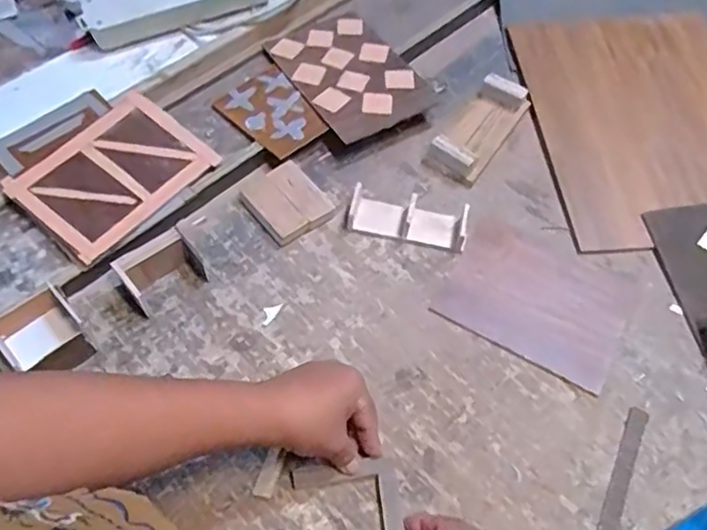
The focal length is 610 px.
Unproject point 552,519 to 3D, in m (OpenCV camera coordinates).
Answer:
(0.161, 0.207, 0.496)

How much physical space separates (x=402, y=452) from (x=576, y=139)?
411mm

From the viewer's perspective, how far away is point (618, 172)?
67.6 centimetres

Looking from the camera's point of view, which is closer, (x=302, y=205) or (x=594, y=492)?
(x=594, y=492)

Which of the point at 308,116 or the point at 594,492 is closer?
the point at 594,492

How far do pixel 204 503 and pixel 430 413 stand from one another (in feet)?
0.67

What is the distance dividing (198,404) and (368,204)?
32.3 centimetres

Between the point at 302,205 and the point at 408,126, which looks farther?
the point at 408,126

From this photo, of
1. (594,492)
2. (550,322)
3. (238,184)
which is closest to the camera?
(594,492)

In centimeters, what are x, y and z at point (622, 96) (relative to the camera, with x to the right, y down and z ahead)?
(32.0, -20.0, 73.4)

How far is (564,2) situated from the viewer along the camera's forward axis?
2.777 feet

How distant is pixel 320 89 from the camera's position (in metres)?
0.70

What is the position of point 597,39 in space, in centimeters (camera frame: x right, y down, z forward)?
(30.4, -28.1, 77.2)

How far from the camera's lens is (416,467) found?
1.683 ft

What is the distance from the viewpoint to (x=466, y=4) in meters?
0.81

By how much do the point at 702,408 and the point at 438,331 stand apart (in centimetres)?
24.0

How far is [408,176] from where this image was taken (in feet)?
2.20

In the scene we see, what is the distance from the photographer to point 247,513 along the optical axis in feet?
1.60

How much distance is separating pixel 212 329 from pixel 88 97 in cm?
29.5

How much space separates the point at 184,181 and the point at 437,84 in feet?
1.07

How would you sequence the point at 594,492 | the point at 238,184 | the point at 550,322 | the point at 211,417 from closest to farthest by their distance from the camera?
the point at 211,417 < the point at 594,492 < the point at 550,322 < the point at 238,184

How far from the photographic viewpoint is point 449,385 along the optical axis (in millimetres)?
554

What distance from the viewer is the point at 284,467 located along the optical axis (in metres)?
0.51
